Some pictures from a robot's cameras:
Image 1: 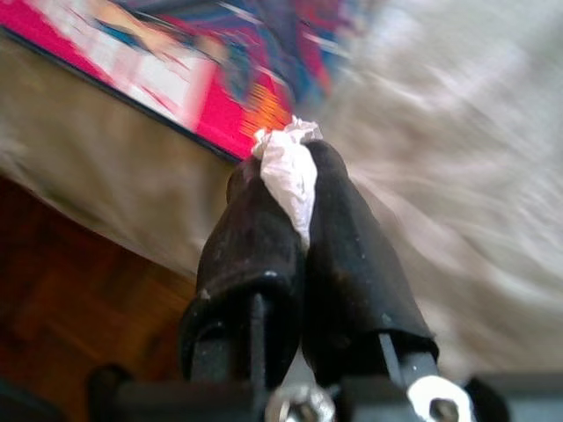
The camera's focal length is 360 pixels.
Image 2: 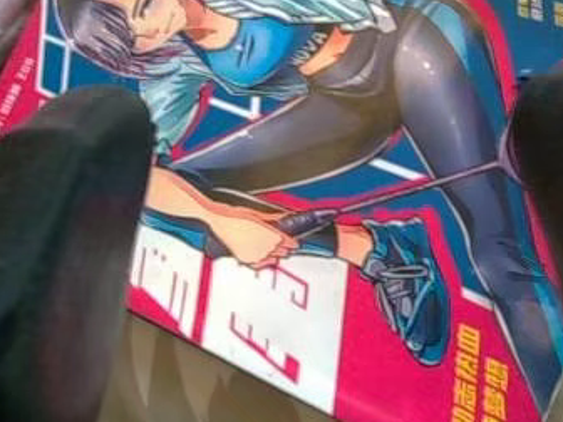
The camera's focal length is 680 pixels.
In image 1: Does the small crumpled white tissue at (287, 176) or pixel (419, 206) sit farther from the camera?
pixel (419, 206)
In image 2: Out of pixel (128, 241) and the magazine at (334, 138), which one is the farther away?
the magazine at (334, 138)
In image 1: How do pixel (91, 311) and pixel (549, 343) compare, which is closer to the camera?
pixel (549, 343)
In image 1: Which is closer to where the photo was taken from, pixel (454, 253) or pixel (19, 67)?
pixel (454, 253)
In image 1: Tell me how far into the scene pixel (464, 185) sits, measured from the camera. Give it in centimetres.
17 centimetres
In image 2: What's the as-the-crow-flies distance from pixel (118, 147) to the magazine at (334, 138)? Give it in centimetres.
13 centimetres
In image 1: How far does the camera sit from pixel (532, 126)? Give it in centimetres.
17 centimetres
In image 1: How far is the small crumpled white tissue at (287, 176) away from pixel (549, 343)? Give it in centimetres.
16 centimetres
